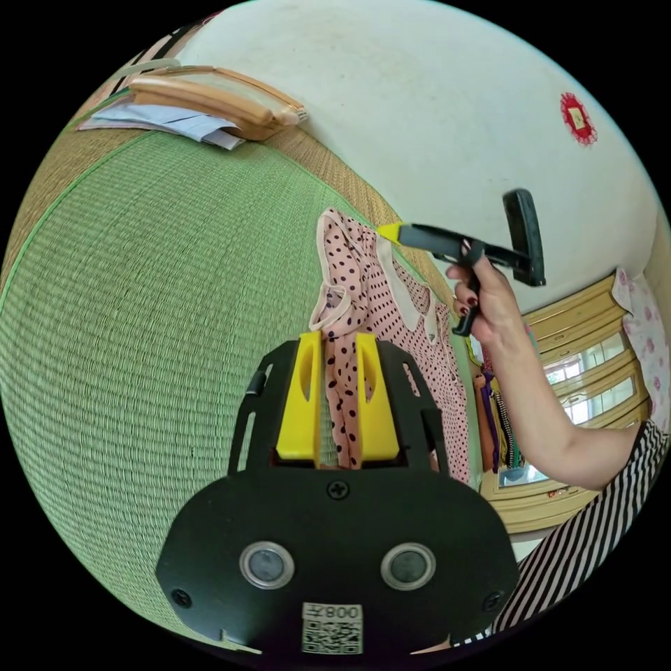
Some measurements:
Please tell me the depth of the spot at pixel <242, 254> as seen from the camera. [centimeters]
15.5 centimeters
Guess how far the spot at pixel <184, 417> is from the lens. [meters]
0.093 meters
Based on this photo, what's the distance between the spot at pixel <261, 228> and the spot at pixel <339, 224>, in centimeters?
12.4 centimeters
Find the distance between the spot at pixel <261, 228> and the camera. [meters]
0.179 meters
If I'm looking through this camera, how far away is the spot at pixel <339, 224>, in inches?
10.1 inches
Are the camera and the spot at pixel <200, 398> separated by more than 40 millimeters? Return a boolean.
true
